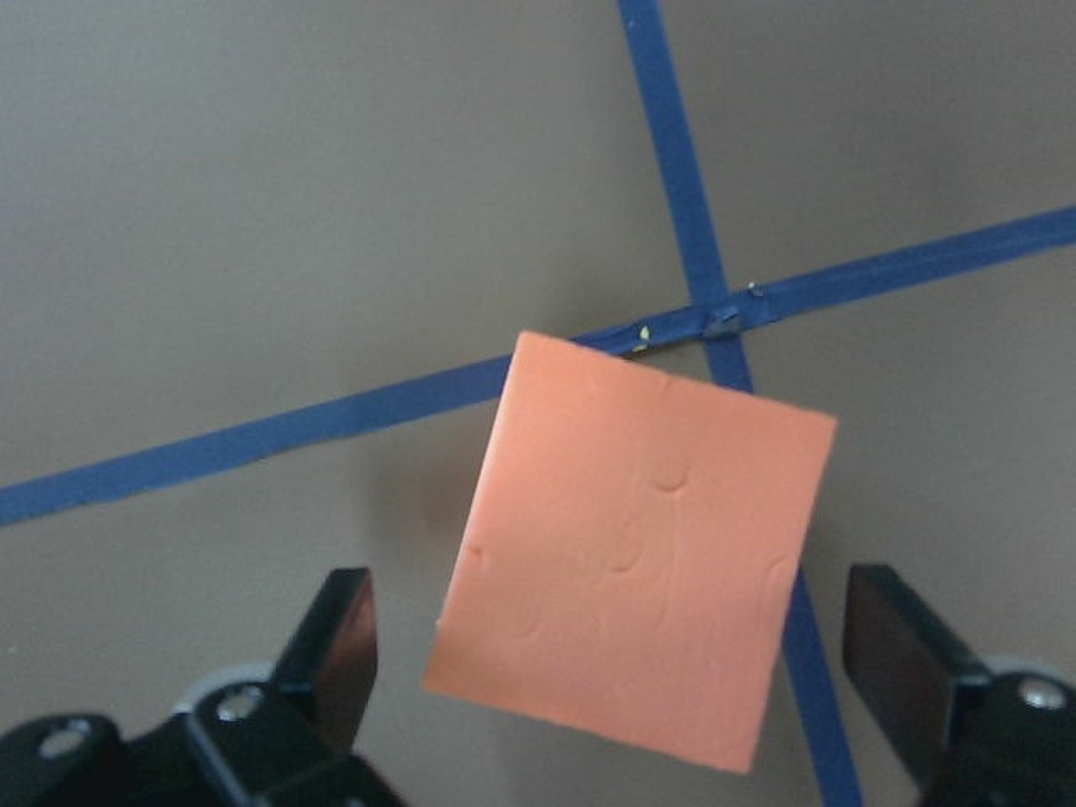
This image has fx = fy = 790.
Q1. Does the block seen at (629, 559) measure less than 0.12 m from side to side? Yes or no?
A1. yes

